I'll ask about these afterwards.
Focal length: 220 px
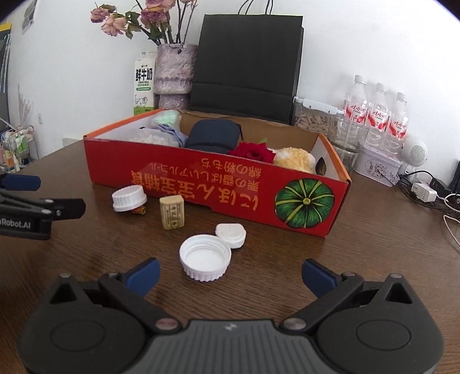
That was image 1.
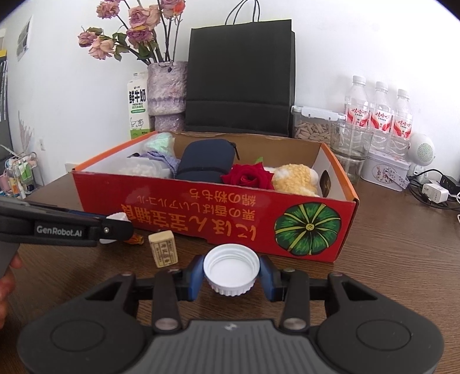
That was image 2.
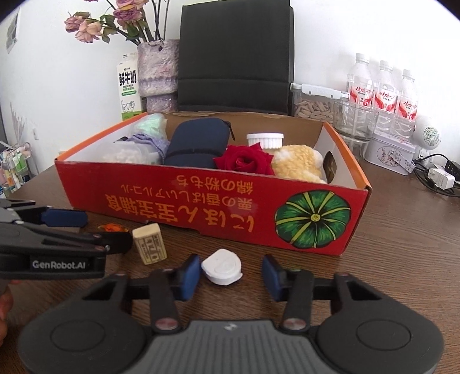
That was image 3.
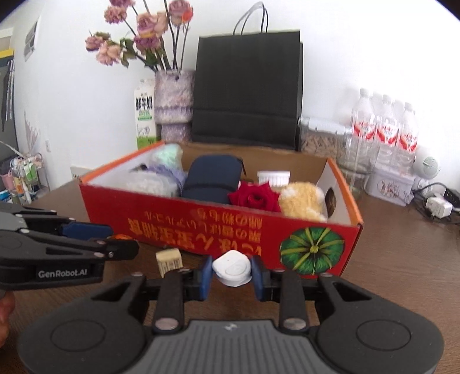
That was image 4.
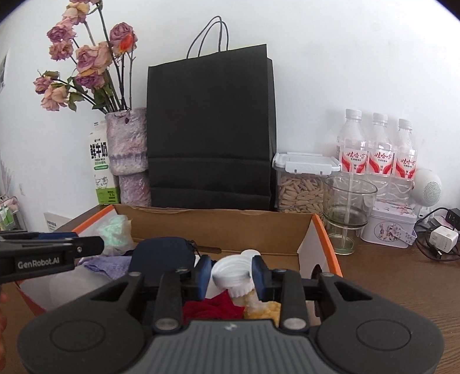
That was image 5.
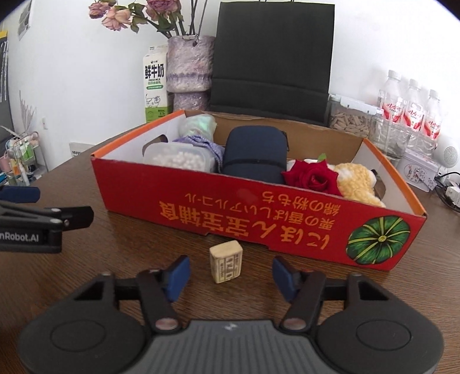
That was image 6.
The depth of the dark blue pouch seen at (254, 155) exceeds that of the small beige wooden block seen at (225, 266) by 7.6 centimetres.
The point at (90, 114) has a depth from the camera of 83.3 centimetres.
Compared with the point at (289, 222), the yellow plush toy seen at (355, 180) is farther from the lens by 3.2 centimetres.
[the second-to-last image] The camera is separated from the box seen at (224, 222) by 31.3 centimetres.
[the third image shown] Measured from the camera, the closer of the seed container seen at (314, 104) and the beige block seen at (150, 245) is the beige block.
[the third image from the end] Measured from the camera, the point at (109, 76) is 73.4 centimetres away.
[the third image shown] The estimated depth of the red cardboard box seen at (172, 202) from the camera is 18.4 centimetres.
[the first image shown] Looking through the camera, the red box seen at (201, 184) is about 23.0 centimetres away.
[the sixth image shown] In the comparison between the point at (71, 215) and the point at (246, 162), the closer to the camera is the point at (71, 215).
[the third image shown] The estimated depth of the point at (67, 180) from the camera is 21.0 centimetres.
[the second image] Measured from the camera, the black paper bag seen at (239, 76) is 44.9 centimetres away.
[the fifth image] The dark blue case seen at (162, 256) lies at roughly 20.1 centimetres from the camera.
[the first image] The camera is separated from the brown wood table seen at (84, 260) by 15.8 centimetres.
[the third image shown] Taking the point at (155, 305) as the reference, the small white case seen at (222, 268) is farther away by 9.1 centimetres.
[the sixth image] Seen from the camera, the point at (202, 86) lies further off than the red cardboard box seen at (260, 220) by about 31.1 centimetres.
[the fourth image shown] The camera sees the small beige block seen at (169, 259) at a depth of 18.1 centimetres.
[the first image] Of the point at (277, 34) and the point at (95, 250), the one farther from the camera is the point at (277, 34).
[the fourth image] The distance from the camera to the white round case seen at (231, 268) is 13.3 centimetres.
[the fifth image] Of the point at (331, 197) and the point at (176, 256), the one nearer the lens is the point at (176, 256).
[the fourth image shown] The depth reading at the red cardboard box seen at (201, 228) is 20.5 centimetres.
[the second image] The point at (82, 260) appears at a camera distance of 18.7 centimetres.
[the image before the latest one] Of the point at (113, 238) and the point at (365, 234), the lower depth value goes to the point at (113, 238).
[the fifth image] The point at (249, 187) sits 39.0 centimetres from the camera.
